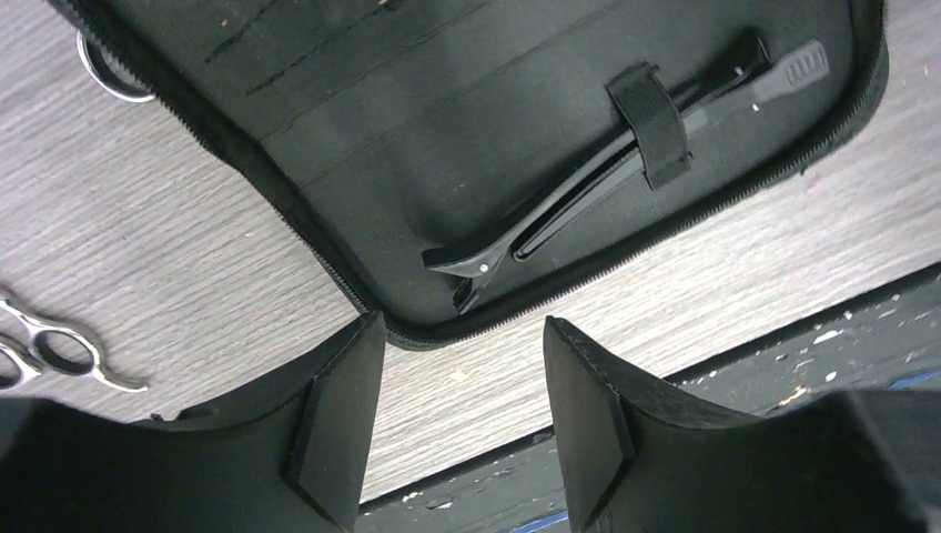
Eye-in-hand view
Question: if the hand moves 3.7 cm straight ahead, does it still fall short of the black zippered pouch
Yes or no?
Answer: yes

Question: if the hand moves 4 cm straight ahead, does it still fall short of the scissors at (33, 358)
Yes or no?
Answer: no

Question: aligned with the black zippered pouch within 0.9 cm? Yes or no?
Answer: no

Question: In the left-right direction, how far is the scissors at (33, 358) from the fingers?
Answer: 17.9 cm to the left

